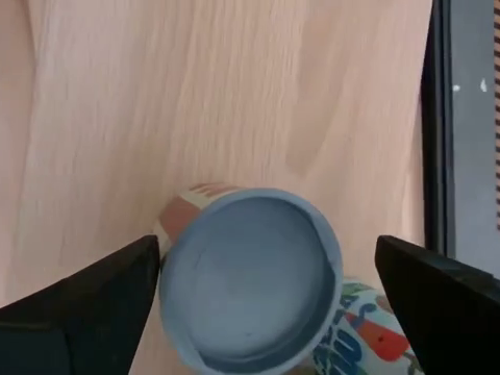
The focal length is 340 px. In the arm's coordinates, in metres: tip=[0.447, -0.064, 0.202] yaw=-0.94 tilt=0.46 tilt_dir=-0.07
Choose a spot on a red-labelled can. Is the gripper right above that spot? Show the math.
Red-labelled can: pixel (249, 276)
Where the gripper would land: (263, 242)
Gap right in the image ≈ -0.004 m
Gap up in the image ≈ -0.012 m
Image right, in the arm's axes = (cos(yaw), sin(yaw)) = (cos(-0.94), sin(-0.94)) = (0.590, -0.808)
Image up, in the arm's axes = (-sin(yaw), cos(yaw)) = (0.808, 0.590)
Move = gap right × image right + gap up × image up = -0.004 × (0.590, -0.808) + (-0.012) × (0.808, 0.590) = (-0.012, -0.004) m
Target = tip + move = (0.447, -0.064) + (-0.012, -0.004) = (0.435, -0.068) m
Distance to move = √((-0.012)² + (-0.004)²) = 0.013 m
Lined up (within 0.02 m)? 0.013 < 0.02, so yes
